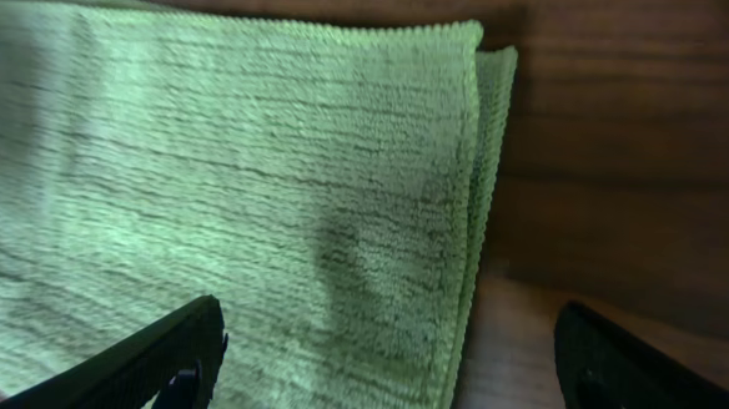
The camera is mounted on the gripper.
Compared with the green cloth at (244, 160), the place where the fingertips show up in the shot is lower.
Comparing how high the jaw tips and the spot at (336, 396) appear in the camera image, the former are higher.
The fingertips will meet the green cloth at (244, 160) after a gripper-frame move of 1.9 in to the left, 0.8 in up and 2.2 in forward.
